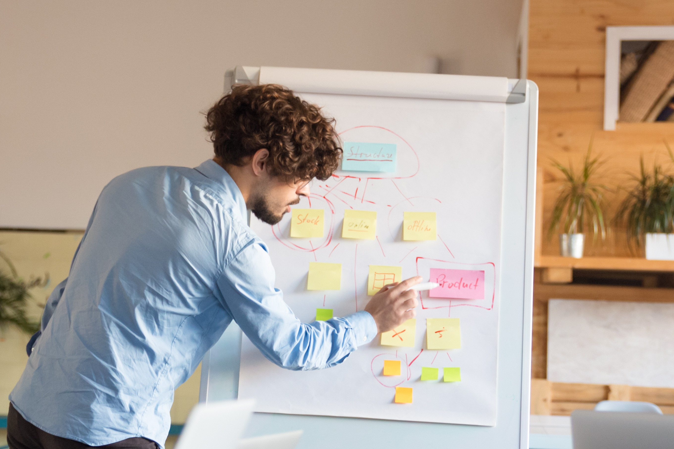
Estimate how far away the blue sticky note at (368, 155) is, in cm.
243.6
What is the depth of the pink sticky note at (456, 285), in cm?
239.3
